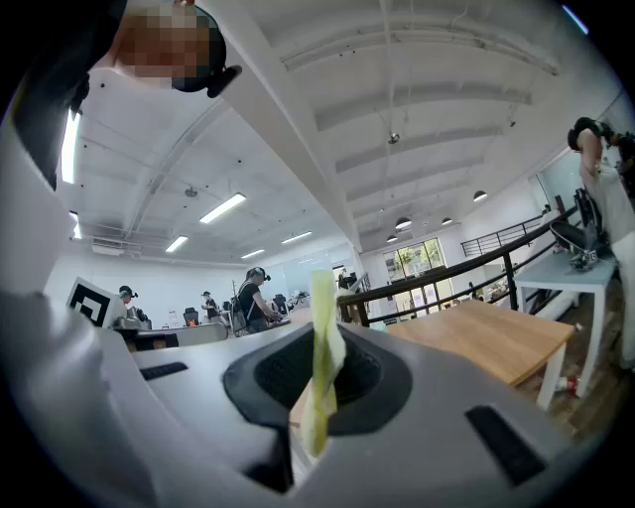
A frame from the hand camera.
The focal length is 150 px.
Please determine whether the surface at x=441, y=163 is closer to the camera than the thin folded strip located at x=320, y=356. No.
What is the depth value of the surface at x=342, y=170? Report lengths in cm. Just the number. 330.9
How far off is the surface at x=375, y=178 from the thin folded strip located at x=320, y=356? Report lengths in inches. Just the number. 182.2
